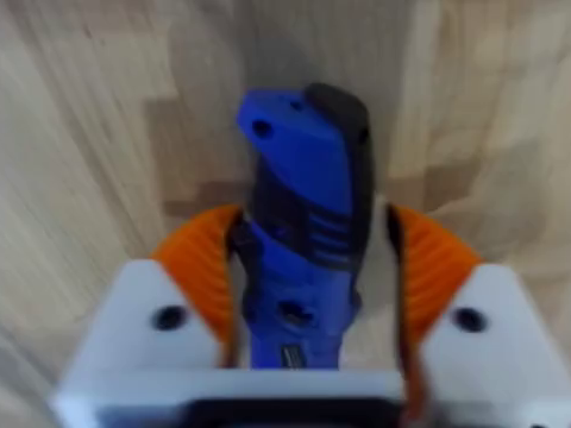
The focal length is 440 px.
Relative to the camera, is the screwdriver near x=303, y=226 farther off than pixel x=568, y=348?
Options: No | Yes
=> No
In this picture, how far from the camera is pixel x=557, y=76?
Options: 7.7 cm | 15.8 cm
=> 15.8 cm
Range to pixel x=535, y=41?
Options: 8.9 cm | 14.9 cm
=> 14.9 cm
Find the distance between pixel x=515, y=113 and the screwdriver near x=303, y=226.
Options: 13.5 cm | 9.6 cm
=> 9.6 cm
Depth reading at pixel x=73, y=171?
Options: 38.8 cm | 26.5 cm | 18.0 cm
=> 18.0 cm
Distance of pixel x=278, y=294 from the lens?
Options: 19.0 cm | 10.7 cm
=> 19.0 cm
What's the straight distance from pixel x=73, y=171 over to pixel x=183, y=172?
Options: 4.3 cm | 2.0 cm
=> 4.3 cm
